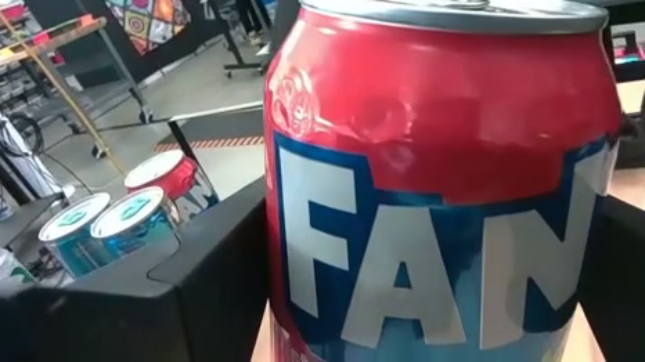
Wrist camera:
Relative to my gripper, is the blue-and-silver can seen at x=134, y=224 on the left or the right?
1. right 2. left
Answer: 2. left
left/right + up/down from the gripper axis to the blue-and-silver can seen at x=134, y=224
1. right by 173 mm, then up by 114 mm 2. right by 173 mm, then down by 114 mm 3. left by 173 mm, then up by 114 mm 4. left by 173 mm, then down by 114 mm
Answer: 4. left by 173 mm, then down by 114 mm
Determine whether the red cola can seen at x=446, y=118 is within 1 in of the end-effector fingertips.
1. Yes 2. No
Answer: 2. No
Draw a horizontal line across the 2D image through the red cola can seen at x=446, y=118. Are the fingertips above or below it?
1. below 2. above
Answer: 1. below
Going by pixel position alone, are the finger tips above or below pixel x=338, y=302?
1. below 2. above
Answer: 2. above
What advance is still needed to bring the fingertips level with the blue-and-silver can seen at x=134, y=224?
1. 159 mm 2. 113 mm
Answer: 1. 159 mm
